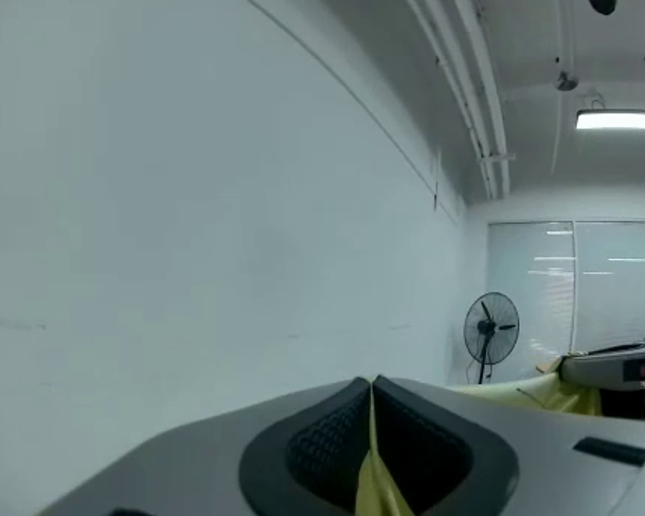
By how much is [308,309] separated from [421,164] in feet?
4.565

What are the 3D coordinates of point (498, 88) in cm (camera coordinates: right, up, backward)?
(176.4, 185.7, -165.5)

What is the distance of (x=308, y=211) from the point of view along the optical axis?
791 mm

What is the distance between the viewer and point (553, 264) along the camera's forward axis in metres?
1.733

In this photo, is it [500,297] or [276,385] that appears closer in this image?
[276,385]

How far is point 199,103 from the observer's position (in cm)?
51.7

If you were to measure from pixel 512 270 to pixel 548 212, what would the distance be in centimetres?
83.7

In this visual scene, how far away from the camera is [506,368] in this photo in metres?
1.832

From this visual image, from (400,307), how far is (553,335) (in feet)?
6.692

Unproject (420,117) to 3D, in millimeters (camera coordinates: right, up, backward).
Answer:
(745, 1155, -1571)

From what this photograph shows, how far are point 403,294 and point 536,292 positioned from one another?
75.78 inches

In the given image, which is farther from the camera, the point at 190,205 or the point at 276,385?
the point at 276,385

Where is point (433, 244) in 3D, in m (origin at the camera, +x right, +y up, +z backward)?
(0.870, 0.116, -1.650)

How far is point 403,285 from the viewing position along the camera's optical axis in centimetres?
128.1

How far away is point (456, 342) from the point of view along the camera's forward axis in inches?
85.17

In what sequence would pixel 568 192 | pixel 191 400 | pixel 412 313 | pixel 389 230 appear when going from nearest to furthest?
pixel 191 400, pixel 389 230, pixel 412 313, pixel 568 192

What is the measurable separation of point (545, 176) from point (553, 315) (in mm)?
1697

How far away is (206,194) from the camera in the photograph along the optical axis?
55.6cm

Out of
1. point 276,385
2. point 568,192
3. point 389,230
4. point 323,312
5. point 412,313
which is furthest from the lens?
point 568,192

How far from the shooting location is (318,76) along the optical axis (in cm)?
80.4

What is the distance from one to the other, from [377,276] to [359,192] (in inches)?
16.16

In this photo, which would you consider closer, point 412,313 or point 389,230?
point 389,230

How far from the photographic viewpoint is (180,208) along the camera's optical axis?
513mm
